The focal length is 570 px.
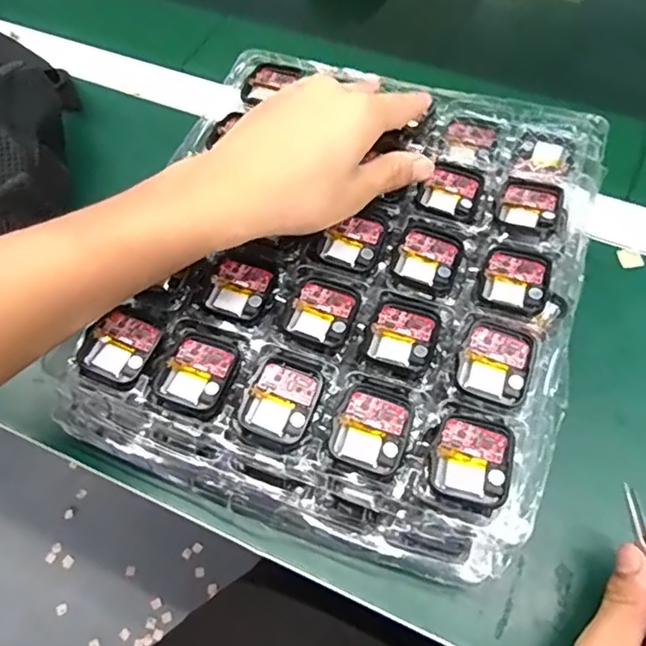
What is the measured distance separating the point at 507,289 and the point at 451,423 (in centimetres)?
8.8

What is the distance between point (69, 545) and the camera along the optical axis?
3.326 feet

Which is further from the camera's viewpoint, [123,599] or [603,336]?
[123,599]

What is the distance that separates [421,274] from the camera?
1.077ft

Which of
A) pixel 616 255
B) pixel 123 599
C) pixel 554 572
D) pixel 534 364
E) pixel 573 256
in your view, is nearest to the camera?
pixel 534 364

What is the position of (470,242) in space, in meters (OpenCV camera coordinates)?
(0.088, -0.048, 0.339)

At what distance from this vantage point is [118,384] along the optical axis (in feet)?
1.003

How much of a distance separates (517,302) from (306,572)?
19.8 cm

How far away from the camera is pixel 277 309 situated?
32.3cm

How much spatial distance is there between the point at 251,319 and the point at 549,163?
0.738 ft

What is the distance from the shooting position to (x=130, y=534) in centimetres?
101.5

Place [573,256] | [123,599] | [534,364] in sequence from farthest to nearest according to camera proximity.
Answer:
[123,599]
[573,256]
[534,364]

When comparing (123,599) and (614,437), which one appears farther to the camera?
(123,599)

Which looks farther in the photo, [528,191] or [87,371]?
[528,191]

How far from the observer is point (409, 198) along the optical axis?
1.175 ft

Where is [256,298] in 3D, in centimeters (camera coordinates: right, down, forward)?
(-3.8, -1.4, 32.7)

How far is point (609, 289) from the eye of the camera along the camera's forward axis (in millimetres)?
411

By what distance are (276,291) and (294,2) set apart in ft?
3.472

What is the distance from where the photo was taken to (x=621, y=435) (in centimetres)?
35.8

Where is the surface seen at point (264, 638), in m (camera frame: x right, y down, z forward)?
(-0.042, 0.228, 0.411)

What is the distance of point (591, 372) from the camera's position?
38.2cm

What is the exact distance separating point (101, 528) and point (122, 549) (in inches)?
2.21

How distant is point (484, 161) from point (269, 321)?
18.6cm
